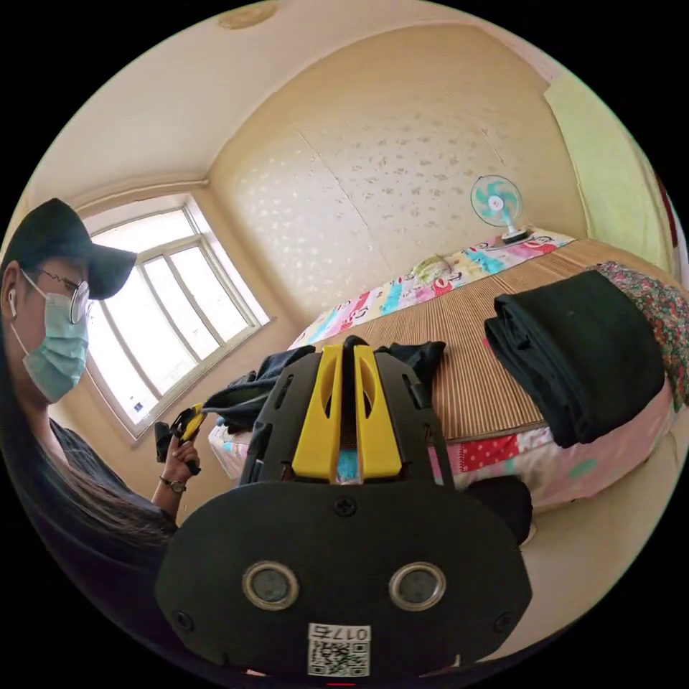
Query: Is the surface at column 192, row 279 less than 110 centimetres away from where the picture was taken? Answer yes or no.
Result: No.
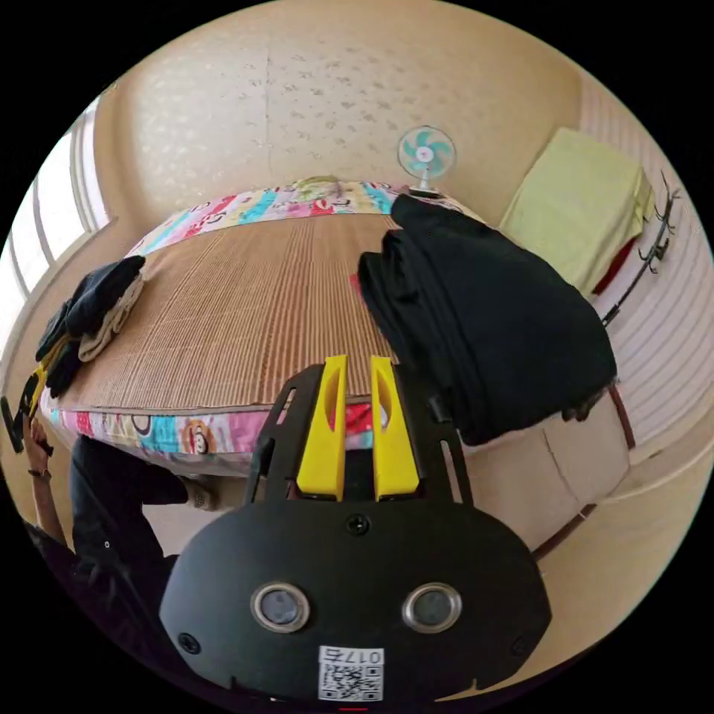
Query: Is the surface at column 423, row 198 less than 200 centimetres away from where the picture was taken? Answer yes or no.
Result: Yes.
